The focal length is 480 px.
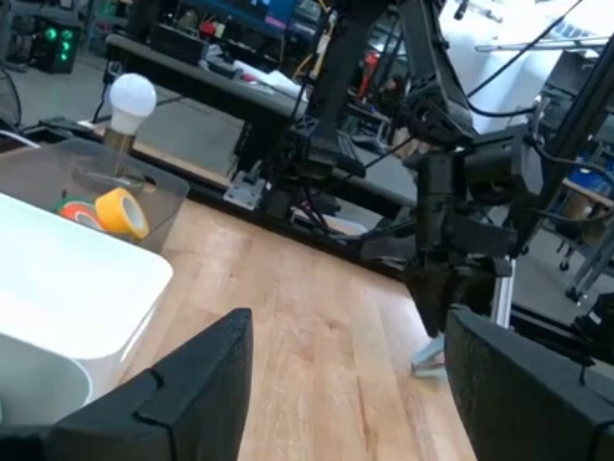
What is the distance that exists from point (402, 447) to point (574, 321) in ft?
1.948

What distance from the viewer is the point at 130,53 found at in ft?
3.270

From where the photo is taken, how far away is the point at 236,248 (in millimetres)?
629

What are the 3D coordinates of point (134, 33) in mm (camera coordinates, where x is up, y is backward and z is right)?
(428, -1035, -375)

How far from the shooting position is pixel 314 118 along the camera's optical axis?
0.705m

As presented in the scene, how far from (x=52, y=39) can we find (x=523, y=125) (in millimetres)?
4594

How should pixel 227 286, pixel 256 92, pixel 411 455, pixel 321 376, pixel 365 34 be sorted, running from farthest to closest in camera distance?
pixel 256 92, pixel 365 34, pixel 227 286, pixel 321 376, pixel 411 455

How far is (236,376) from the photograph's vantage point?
0.291ft

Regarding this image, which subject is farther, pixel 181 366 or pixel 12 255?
pixel 12 255

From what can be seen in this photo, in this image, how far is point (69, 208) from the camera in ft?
1.597

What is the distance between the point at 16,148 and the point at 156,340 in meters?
0.388

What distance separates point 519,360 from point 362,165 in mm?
1005

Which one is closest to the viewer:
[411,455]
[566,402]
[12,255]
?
[566,402]

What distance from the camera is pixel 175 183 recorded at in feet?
1.818

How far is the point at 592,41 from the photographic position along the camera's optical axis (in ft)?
13.159

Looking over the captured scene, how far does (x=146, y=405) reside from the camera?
0.063 metres

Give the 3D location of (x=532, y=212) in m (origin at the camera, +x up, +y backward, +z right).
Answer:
(0.026, -0.723, 0.340)

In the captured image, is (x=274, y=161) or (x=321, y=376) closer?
(x=321, y=376)

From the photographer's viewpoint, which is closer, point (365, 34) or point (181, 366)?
point (181, 366)

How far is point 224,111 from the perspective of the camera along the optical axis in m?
1.014

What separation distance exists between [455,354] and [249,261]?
20.40 inches

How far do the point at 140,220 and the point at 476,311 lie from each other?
534mm

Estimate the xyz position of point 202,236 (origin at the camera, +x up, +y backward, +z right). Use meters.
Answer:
(-0.008, -0.620, -0.136)
